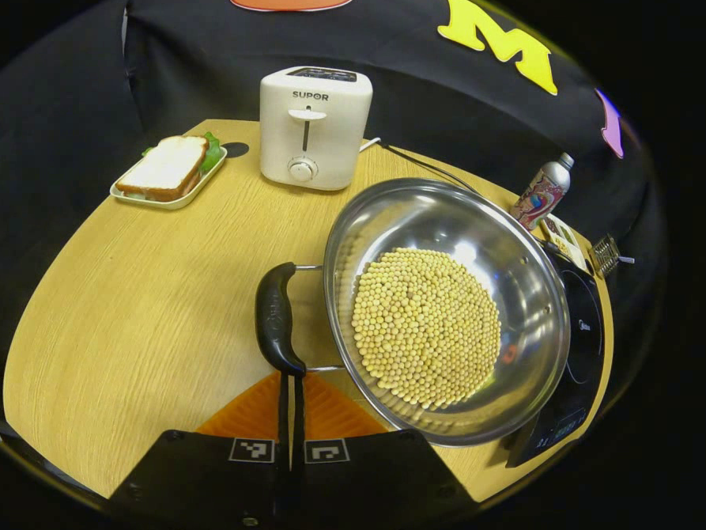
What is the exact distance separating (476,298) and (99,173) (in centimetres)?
78.4

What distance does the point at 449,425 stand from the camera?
0.15 metres

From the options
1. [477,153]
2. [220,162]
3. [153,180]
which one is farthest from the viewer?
[477,153]

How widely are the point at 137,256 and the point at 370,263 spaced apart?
23.8 cm

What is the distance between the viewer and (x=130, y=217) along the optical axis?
20.7 cm

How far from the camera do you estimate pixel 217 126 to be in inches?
14.62

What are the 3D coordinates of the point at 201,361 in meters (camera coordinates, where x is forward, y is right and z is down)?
(0.156, -0.112, 0.086)

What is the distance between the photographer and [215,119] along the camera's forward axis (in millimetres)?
392

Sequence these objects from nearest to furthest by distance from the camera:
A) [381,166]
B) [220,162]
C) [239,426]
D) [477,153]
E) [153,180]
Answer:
1. [239,426]
2. [153,180]
3. [220,162]
4. [381,166]
5. [477,153]

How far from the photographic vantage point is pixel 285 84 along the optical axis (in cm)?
17.5

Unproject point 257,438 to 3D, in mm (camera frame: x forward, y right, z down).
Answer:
(69, -31, 75)

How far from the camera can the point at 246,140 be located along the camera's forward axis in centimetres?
34.7

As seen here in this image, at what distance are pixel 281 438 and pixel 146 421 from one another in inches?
5.77

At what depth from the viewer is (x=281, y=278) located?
0.14 m

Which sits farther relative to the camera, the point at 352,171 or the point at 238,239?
the point at 352,171

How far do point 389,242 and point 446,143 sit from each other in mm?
454

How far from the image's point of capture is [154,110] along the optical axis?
35.3 cm

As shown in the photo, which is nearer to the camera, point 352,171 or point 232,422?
point 232,422

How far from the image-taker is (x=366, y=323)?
210mm

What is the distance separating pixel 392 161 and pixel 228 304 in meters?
0.36

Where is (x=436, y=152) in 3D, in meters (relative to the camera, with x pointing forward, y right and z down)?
(0.549, 0.222, -0.310)

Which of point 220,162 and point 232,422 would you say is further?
point 220,162

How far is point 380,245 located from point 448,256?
3.40 inches
